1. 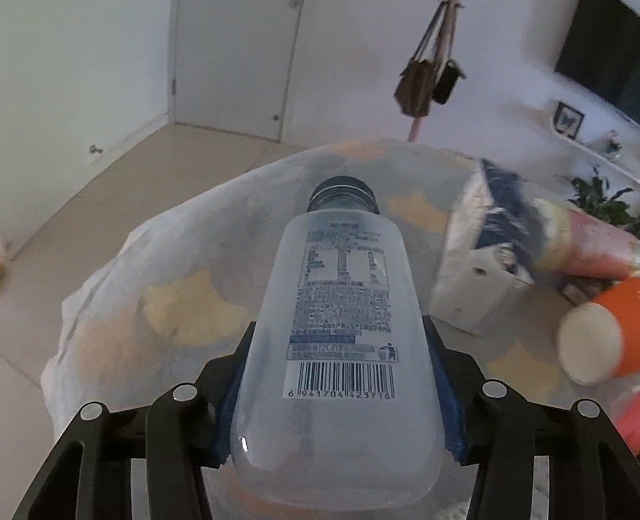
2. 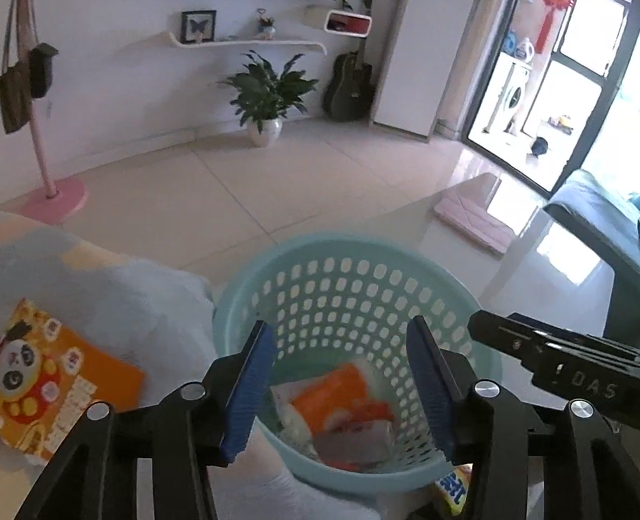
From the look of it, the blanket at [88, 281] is 0.17 metres from the camera.
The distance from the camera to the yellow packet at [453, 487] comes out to 0.35 metres.
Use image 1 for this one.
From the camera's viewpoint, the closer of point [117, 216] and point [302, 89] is point [117, 216].
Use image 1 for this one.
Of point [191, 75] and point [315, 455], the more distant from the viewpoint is point [191, 75].
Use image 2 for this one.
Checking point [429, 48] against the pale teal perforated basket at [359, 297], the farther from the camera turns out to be point [429, 48].
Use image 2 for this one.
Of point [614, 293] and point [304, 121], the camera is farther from point [304, 121].
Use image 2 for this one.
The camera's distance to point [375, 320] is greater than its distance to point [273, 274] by 0.10 metres.
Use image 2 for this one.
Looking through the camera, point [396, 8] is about 1.91 metres away.
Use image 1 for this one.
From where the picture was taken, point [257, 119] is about 1.86 metres away.
